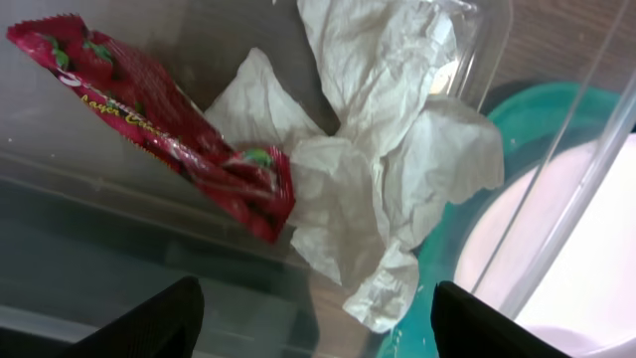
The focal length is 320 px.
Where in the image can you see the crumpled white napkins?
(378,169)

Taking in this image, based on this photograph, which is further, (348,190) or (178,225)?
(178,225)

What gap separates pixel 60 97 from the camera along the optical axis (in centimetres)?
18.7

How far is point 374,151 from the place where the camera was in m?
0.159

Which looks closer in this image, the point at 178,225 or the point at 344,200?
the point at 344,200

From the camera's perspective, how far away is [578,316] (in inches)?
9.10

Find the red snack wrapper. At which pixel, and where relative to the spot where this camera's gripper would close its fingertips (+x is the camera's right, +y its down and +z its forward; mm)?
(170, 130), offset (-70, -57, 59)

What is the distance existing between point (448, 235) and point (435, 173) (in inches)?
3.03

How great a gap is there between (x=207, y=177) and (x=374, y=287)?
0.098 meters

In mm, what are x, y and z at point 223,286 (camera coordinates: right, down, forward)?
(-68, 76, 228)

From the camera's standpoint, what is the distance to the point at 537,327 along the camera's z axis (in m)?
0.234

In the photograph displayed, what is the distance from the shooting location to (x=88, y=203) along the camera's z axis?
0.682 feet

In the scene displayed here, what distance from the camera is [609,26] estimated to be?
0.583 feet

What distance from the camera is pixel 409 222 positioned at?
163 millimetres

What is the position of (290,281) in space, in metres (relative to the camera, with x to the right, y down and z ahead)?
(-0.020, 0.072, 0.228)

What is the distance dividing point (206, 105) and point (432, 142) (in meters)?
0.127

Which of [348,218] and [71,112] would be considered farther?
[71,112]

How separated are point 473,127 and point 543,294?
163 mm

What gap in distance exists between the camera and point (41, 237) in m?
0.216
